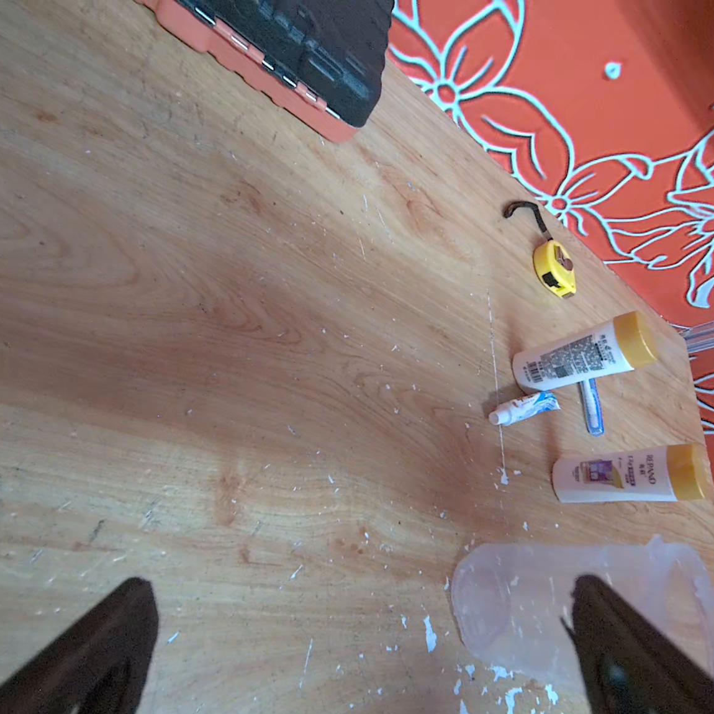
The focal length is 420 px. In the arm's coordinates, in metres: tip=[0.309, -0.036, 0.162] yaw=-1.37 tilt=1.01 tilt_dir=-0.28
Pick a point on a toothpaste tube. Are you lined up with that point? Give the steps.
Toothpaste tube: pixel (524, 409)
Spot straight below the gripper: (185, 567)
Error right in the image: about 0.276 m
Error up in the image: about 0.114 m
Image right, in the arm's axes = (cos(yaw), sin(yaw)) = (cos(-1.37), sin(-1.37)) = (0.199, -0.980)
Image up, in the arm's axes = (-sin(yaw), cos(yaw)) = (0.980, 0.199)
Move = error right * image right + error up * image up = 0.276 * (0.199, -0.980) + 0.114 * (0.980, 0.199) = (0.167, -0.248) m
Target = tip + move = (0.309, -0.036) + (0.167, -0.248) = (0.476, -0.284) m
Distance to move = sqrt(0.167^2 + (-0.248)^2) = 0.299 m
Lined up (within 0.02 m)? 0.299 >= 0.02, so no
